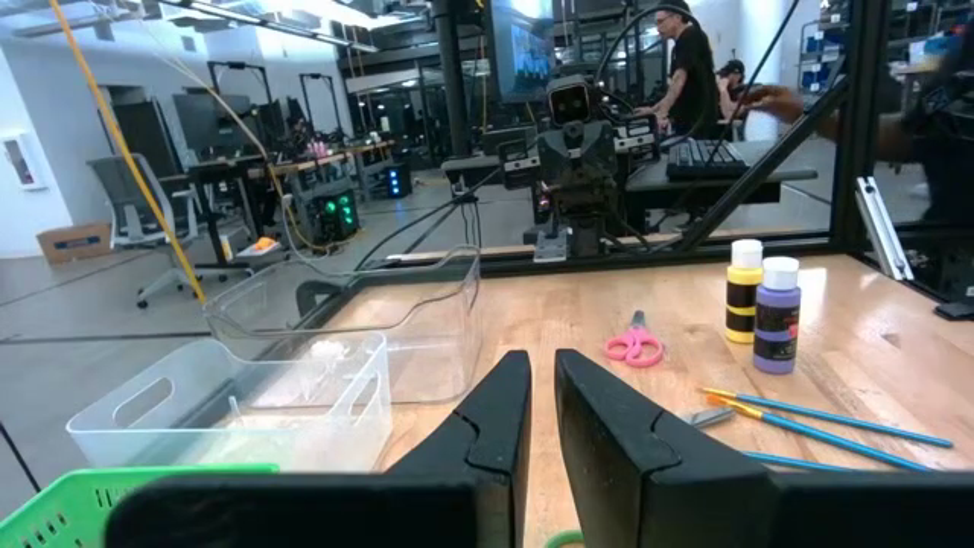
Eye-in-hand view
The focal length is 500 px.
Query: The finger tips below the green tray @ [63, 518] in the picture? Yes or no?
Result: No.
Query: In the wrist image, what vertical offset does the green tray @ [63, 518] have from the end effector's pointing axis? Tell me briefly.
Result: The green tray is 19.0 centimetres down.
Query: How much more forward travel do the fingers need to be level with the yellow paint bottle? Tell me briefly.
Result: 33.6 centimetres or so.
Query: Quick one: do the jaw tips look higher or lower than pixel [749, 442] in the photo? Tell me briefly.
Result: The jaw tips are higher in the photo.
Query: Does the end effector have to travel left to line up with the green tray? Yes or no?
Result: Yes
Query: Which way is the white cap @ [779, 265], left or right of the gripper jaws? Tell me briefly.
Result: Should be right.
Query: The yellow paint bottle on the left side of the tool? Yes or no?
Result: No
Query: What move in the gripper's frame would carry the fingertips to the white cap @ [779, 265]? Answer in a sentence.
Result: The gripper should go 22.8 centimetres right, 7.3 centimetres down and 29.0 centimetres forward.
